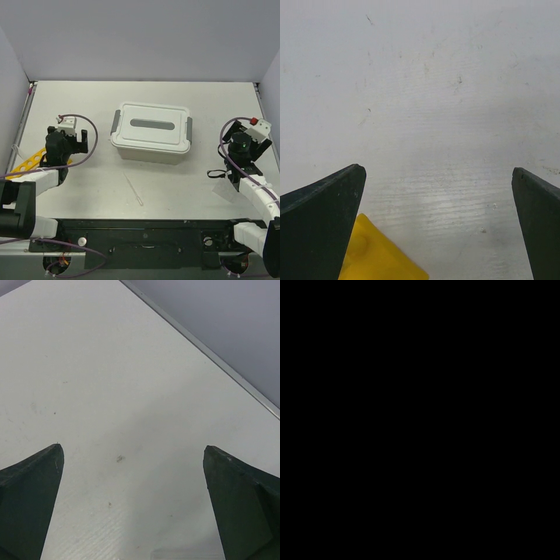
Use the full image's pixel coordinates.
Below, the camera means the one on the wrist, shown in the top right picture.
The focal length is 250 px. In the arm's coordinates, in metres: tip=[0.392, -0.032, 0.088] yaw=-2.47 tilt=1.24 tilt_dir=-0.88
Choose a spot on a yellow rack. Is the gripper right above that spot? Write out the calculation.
Yellow rack: pixel (381, 258)
Where the gripper would land: (444, 193)
Offset right in the picture ≈ -0.047 m
Offset up in the picture ≈ -0.053 m
Picture right, in the arm's axes = (cos(yaw), sin(yaw)) = (cos(-2.47), sin(-2.47)) = (-0.783, -0.622)
Picture up, in the arm's axes = (-sin(yaw), cos(yaw)) = (0.622, -0.783)
Move = offset right × picture right + offset up × picture up = -0.047 × (-0.783, -0.622) + (-0.053) × (0.622, -0.783) = (0.004, 0.071) m
New position = tip + move = (0.392, -0.032) + (0.004, 0.071) = (0.396, 0.039) m
Length of the move = √(0.004² + 0.071²) = 0.071 m
Lined up (within 0.02 m)? 0.071 ≥ 0.02, so no
